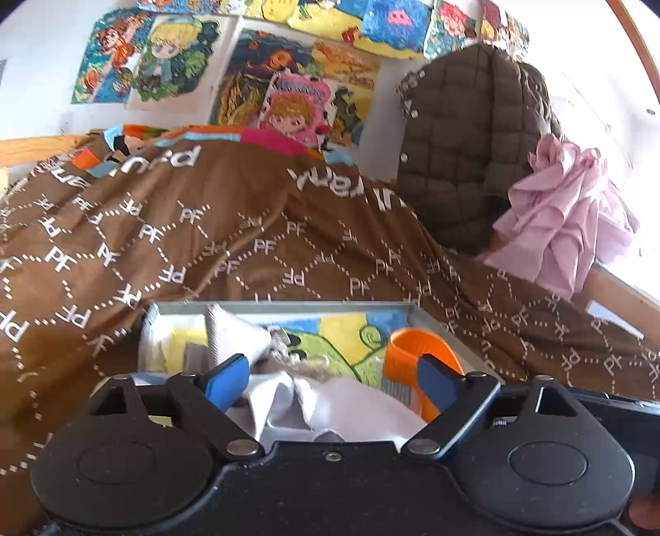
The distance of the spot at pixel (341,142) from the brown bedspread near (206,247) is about 0.775 metres.
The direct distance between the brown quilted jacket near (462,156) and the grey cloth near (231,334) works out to 0.753 metres.
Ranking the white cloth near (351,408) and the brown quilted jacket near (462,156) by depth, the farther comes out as the brown quilted jacket.
